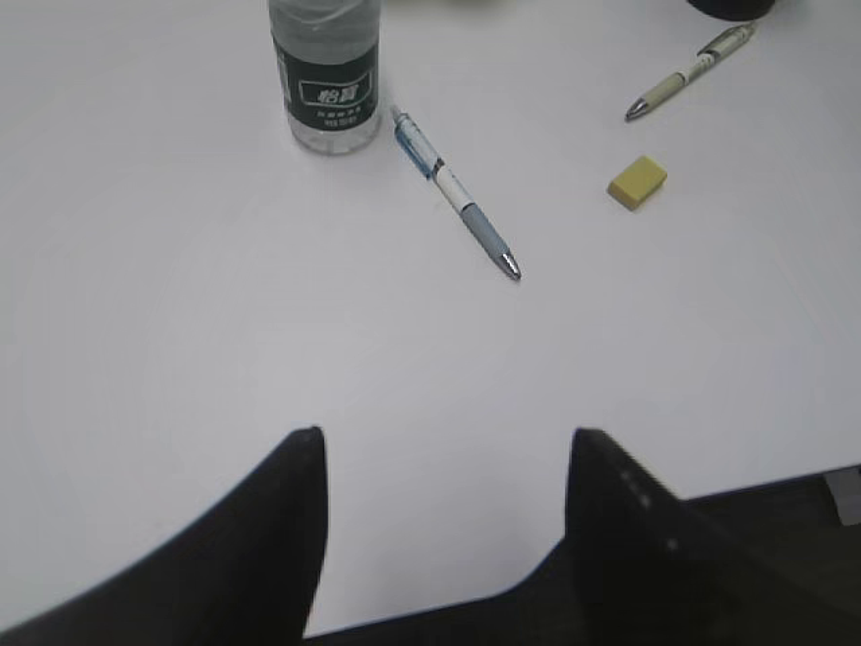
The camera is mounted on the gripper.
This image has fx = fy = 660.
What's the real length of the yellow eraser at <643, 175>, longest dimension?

Around 35 mm.

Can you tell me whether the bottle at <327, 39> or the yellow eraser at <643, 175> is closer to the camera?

The bottle.

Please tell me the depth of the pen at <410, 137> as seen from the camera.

Around 425 mm.

